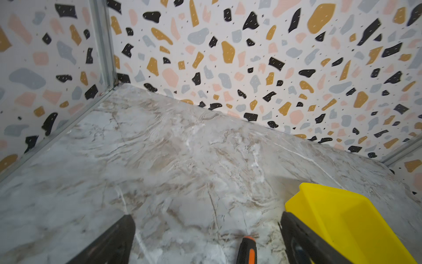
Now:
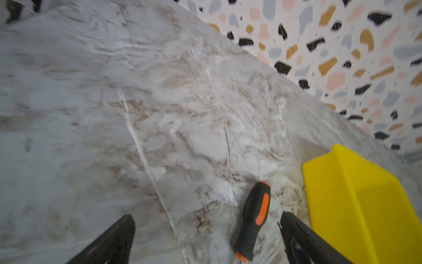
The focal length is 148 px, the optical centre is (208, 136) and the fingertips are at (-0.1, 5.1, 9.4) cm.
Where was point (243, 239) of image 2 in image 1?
out of view
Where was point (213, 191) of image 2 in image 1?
[206, 259]
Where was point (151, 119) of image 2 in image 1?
[145, 205]
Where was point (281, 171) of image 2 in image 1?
[266, 217]
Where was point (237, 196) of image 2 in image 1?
[229, 256]
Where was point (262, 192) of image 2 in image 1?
[247, 249]
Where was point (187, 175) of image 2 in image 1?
[182, 249]
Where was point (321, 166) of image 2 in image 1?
[296, 206]
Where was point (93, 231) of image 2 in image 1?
out of view
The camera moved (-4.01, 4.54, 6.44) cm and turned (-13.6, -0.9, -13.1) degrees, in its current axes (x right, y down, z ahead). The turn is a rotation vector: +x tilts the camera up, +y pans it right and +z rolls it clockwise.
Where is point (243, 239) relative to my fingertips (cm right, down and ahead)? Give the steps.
Same point in image 1: out of view, so can't triangulate
Estimated depth ≈ 18.0 cm
Right of the camera ≈ 4.3 cm
Down from the camera ≈ 11.6 cm
Offset = (right, down, depth) - fingertips = (4.3, 11.6, 18.0) - (-0.1, 5.1, 9.4) = (4.4, 6.5, 8.6) cm
Between the fingers? no
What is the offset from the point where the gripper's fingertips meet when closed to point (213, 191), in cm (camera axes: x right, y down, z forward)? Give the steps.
Same point in image 1: (206, 259)
Lens distortion: small, but non-square pixels can throw off triangulation
Estimated depth ≈ 20.8 cm
Right of the camera ≈ 0.6 cm
Down from the camera ≈ 7.2 cm
Offset = (right, down, depth) - fingertips = (0.6, 7.2, 20.8) - (-0.1, 5.1, 9.4) = (0.7, 2.1, 11.4) cm
Between the fingers? no
